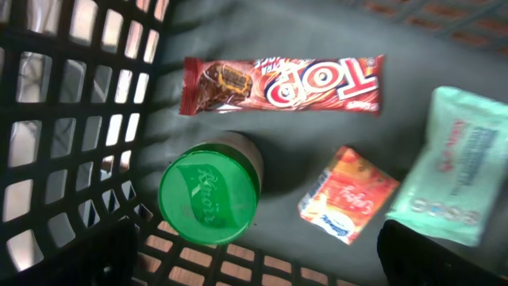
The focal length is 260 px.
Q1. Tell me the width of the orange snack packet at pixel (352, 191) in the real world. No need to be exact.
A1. roughly 53mm

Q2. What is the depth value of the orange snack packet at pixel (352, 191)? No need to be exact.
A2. roughly 217mm

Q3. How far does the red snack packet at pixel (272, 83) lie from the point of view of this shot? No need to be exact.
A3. roughly 217mm

